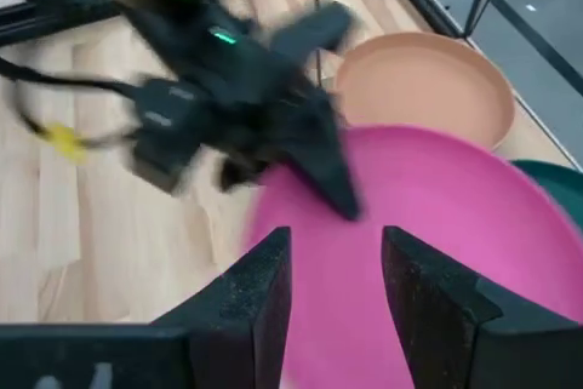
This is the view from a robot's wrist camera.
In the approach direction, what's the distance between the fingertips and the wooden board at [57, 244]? roughly 29.0 cm
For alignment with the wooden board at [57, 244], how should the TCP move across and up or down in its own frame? left by 29.2 cm and down by 17.5 cm
